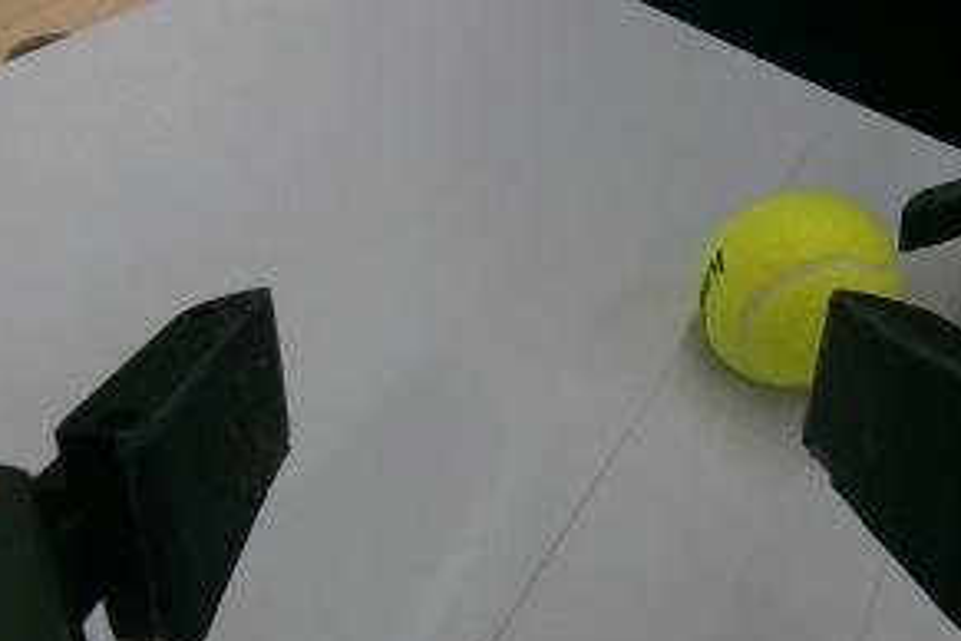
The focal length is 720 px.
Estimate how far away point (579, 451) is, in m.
0.237
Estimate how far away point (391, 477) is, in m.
0.220
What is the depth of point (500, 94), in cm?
34.6
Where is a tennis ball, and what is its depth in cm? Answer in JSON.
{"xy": [800, 249], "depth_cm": 22.3}
